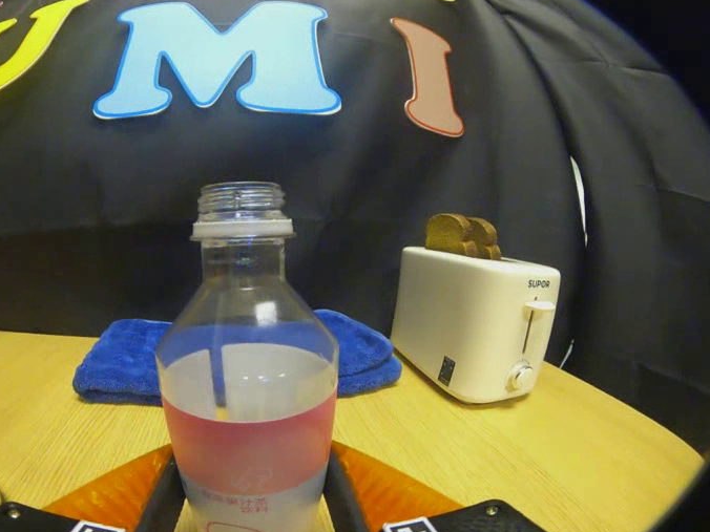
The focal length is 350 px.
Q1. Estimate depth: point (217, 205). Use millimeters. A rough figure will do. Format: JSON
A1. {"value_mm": 90}

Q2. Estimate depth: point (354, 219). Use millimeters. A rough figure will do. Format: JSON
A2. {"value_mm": 488}

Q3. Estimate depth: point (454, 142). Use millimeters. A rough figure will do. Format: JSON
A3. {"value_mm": 566}

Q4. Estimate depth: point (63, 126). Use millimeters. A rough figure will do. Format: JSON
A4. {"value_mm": 301}

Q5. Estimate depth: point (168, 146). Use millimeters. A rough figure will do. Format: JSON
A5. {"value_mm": 371}

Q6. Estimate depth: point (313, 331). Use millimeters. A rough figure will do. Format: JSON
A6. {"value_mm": 96}

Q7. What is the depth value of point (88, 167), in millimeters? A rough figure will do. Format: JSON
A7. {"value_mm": 328}

